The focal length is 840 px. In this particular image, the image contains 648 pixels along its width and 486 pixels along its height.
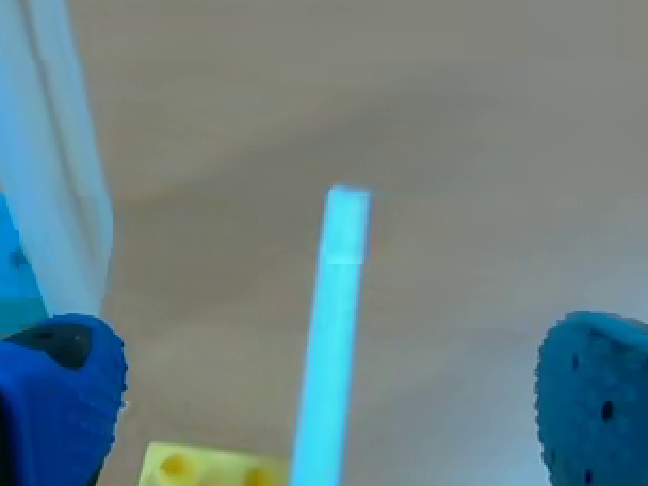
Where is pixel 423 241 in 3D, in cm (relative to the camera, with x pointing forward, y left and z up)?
(21.7, -2.5, 0.0)

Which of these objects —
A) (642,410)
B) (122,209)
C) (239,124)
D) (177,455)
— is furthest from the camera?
(239,124)

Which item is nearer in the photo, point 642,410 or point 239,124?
point 642,410

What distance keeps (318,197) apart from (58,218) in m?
0.087

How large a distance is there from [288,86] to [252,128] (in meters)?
0.020

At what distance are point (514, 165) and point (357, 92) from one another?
0.164 ft

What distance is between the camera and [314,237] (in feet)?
0.706

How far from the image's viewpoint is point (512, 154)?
0.781 ft

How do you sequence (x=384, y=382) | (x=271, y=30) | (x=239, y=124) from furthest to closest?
(x=271, y=30), (x=239, y=124), (x=384, y=382)

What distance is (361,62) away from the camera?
0.257 metres

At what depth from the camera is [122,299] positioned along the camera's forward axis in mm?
199

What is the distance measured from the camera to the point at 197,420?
18.2 centimetres

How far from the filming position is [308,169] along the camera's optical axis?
229 mm

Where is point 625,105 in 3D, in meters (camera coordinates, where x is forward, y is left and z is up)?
(0.253, -0.087, 0.039)

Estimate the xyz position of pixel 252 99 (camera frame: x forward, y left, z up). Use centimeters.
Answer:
(24.4, 2.1, 4.1)

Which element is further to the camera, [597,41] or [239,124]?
[597,41]

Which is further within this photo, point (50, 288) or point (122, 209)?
point (122, 209)

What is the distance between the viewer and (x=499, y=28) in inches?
10.66

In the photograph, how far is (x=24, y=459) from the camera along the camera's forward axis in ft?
0.323

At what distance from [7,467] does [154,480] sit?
5.6cm

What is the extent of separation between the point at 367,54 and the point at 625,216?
89 millimetres

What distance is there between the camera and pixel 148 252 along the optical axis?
0.208 metres

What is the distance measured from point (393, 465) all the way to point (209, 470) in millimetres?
45
